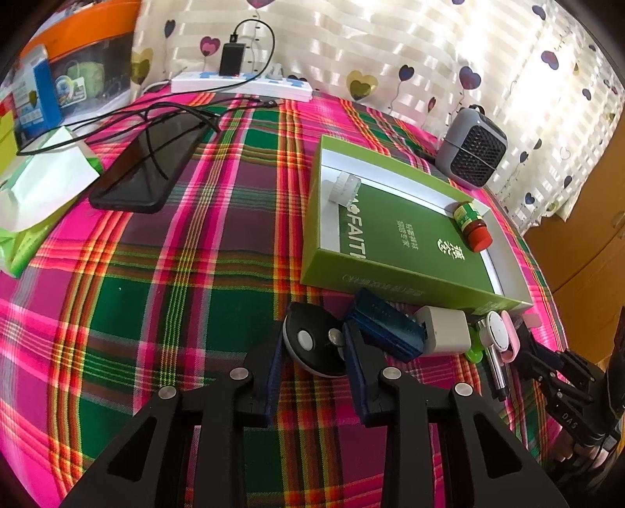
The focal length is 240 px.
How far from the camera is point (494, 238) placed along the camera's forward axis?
239 millimetres

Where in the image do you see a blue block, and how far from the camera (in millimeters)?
(385, 326), 124 millimeters

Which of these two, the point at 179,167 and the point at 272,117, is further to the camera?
the point at 272,117

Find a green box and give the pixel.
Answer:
(406, 238)

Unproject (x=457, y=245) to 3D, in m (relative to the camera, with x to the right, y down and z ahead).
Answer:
(0.159, -0.022, 0.228)

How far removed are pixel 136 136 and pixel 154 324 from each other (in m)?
0.207

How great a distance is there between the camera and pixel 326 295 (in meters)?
0.150

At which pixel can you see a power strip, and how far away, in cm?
(273,88), 32.6 cm

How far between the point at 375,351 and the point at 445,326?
0.078 metres

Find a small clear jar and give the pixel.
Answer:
(345, 188)

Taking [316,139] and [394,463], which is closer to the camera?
[394,463]

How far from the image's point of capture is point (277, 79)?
0.342 m

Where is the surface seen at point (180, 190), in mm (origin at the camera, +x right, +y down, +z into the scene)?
(-105, -60, 165)

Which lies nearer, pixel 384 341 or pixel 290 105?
pixel 384 341

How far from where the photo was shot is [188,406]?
0.199ft

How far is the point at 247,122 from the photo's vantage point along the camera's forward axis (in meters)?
0.255

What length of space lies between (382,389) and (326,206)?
0.503 ft

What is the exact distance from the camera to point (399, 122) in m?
0.470

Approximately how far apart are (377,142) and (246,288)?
312 millimetres

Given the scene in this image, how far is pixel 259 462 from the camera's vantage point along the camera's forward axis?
86 mm

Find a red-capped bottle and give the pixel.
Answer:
(472, 224)

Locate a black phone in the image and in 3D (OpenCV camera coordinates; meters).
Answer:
(149, 164), at (-0.141, -0.088, 0.160)

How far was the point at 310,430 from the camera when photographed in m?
0.102
